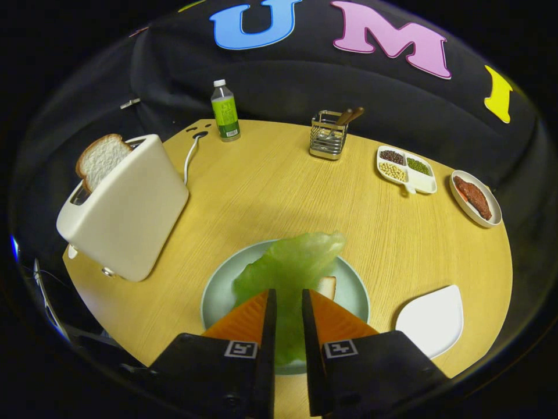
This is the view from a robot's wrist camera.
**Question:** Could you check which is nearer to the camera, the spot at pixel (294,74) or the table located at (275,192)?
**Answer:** The table located at (275,192).

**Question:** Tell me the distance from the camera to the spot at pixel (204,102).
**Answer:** About 64.4 centimeters.

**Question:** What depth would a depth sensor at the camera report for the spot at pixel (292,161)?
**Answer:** About 44.2 centimeters.

